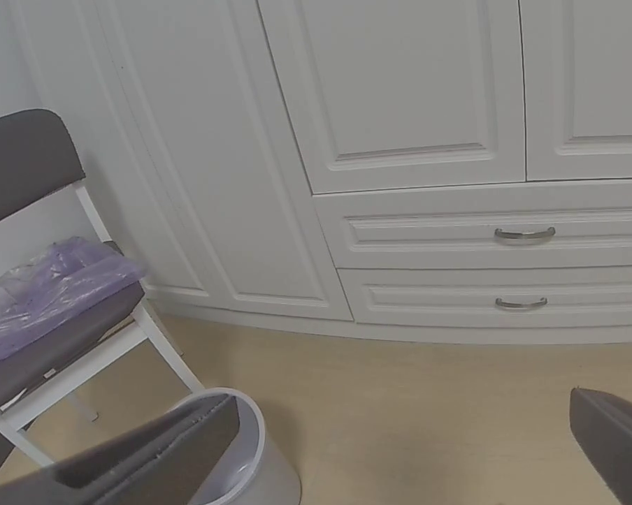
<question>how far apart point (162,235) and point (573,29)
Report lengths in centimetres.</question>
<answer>About 104.1 cm apart.</answer>
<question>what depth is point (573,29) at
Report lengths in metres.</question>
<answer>0.355 m.</answer>
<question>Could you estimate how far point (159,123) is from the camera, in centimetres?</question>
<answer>That's 75.7 cm.</answer>
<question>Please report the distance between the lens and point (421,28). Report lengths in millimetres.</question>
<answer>Close to 448 mm.</answer>
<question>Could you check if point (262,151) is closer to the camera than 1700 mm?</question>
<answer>yes</answer>
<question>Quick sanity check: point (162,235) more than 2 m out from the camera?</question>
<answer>no</answer>
